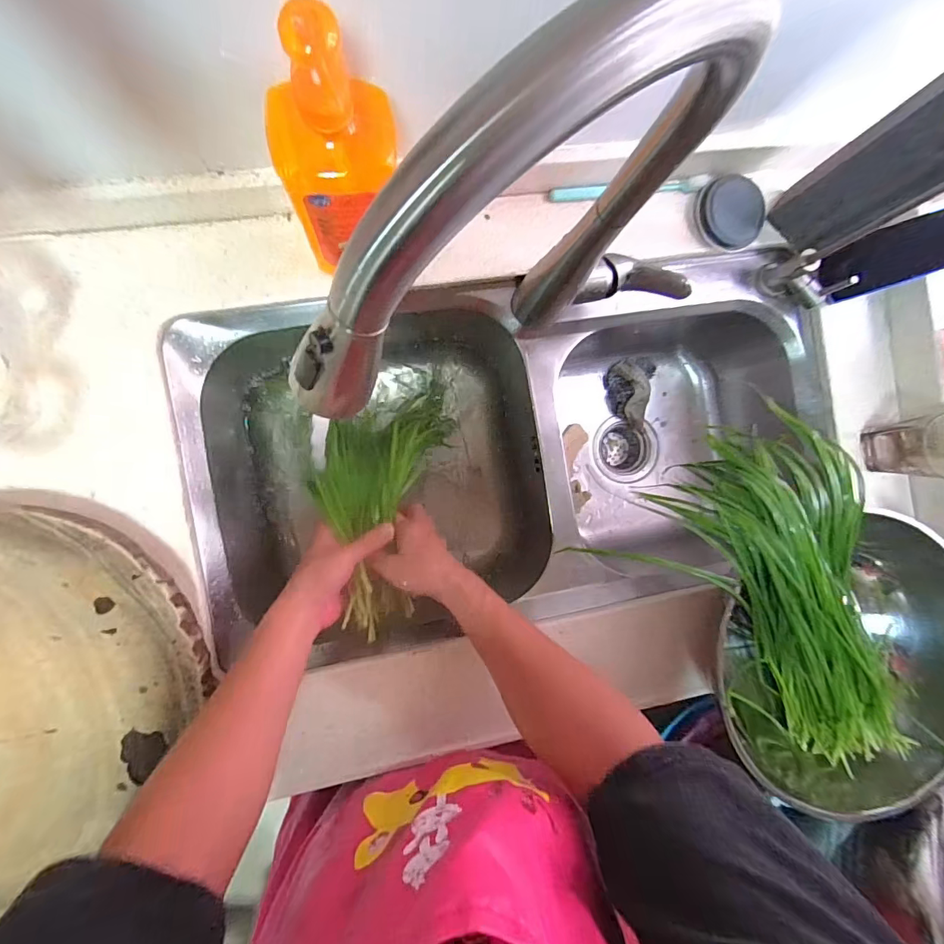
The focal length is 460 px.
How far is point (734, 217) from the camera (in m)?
0.532
